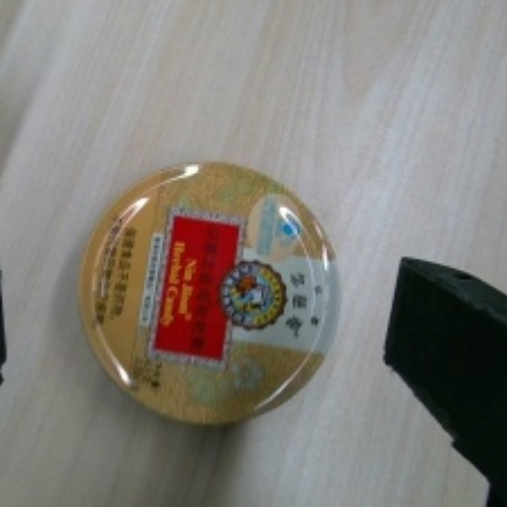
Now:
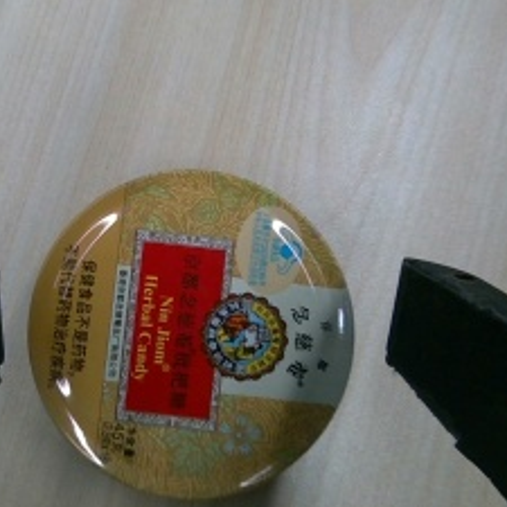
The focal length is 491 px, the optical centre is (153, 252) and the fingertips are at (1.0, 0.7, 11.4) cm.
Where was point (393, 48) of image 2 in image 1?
[377, 83]
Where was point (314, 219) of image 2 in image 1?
[311, 207]
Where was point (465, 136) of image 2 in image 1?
[436, 155]
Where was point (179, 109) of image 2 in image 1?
[203, 121]
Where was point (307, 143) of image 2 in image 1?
[307, 153]
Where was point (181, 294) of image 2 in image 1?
[202, 258]
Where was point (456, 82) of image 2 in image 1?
[428, 112]
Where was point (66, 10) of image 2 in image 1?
[114, 39]
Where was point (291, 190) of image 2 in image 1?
[293, 190]
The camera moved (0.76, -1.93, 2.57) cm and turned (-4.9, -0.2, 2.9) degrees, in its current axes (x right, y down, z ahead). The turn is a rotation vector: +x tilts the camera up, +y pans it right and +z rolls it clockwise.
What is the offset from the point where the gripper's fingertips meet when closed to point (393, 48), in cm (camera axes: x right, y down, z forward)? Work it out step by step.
Match in image 1: (377, 83)
Lens distortion: small
With the camera's turn undone = (377, 83) rotated by (4.9, 0.2, -2.9) degrees = (377, 22)
Parallax in y = 22 - 48 = -26 px
Pixels from centre = 22 - 252 = -230 px
Depth = (focal length * move down - pixels from centre * move ahead) / parallax = (491 * (-1.93) - (-230) * 2.57) / (-26) = (-947.63 - (-591.1)) / (-26) = -356.53 / (-26) = 13.7 cm
Right of the camera = (x - centre x) * depth / focal length = (393 - 153) * 13.7 / 491 = 6.7 cm
Down from the camera = (y - centre y) * depth / focal length = (48 - 252) * 13.7 / 491 = -5.7 cm
Offset = (right, down, depth) - fingertips = (6.7, -5.7, 13.7) - (1.0, 0.7, 11.4) = (5.7, -6.4, 2.3) cm
Between the fingers? no
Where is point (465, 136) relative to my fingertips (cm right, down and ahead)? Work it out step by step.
Match in image 1: (436, 155)
Lens distortion: small
With the camera's turn undone = (436, 155) rotated by (4.9, 0.2, -2.9) degrees = (438, 96)
Parallax in y = 96 - 136 = -40 px
Pixels from centre = 96 - 252 = -156 px
Depth = (focal length * move down - pixels from centre * move ahead) / parallax = (491 * (-1.93) - (-156) * 2.57) / (-40) = (-947.63 - (-400.92)) / (-40) = -546.71 / (-40) = 13.7 cm
Right of the camera = (x - centre x) * depth / focal length = (465 - 153) * 13.7 / 491 = 8.7 cm
Down from the camera = (y - centre y) * depth / focal length = (136 - 252) * 13.7 / 491 = -3.2 cm
Offset = (right, down, depth) - fingertips = (8.7, -3.2, 13.7) - (1.0, 0.7, 11.4) = (7.7, -3.9, 2.3) cm
Between the fingers? no
